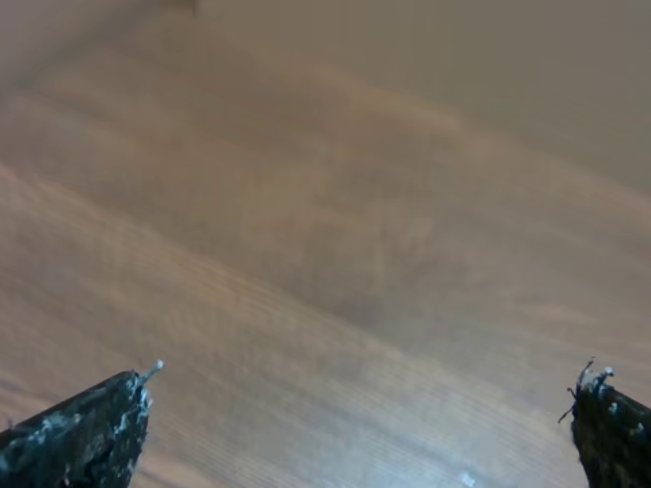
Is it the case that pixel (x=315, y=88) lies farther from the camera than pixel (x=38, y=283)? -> yes
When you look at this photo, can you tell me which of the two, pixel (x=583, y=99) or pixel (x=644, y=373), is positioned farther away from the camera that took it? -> Pixel (x=583, y=99) lies farther out.
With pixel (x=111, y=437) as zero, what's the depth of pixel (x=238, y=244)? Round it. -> by 37 centimetres
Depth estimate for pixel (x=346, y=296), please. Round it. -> Pixel (x=346, y=296) sits about 43 centimetres away.
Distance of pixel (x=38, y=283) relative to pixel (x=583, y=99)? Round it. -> Estimated: 64 centimetres.
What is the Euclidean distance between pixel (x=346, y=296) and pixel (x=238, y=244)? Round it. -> Just about 12 centimetres.
